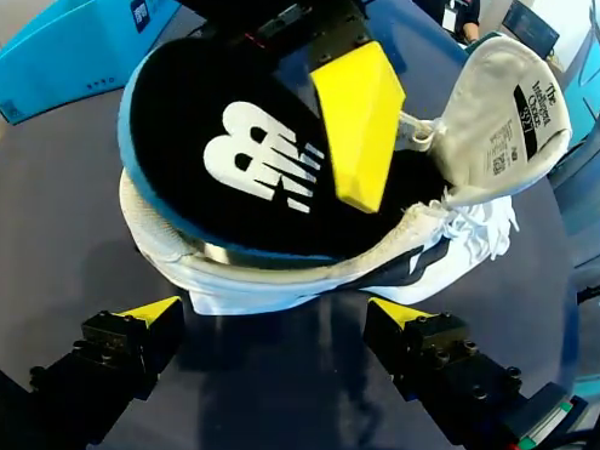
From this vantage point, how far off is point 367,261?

9.9 centimetres

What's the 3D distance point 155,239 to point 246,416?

14.7 centimetres

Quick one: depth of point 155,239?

8.4 centimetres

